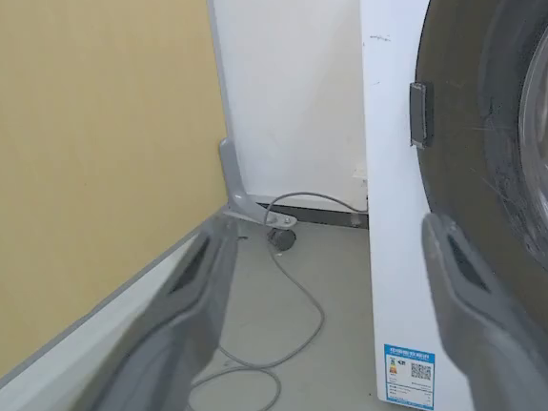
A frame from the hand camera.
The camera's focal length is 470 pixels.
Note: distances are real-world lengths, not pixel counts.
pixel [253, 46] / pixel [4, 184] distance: 608 millimeters
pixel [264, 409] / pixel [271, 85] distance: 731 millimeters
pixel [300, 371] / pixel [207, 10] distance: 819 millimeters
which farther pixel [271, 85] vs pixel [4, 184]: Pixel [271, 85]
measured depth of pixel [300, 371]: 808 millimeters
